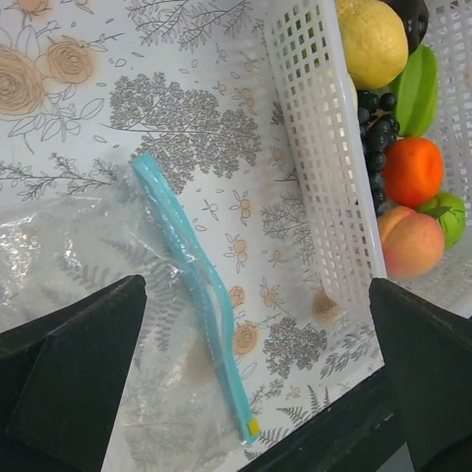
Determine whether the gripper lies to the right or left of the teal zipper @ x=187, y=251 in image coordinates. right
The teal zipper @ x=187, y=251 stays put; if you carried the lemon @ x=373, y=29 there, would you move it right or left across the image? left
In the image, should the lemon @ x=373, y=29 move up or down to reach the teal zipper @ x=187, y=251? down
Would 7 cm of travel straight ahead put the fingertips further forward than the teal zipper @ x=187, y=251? No.
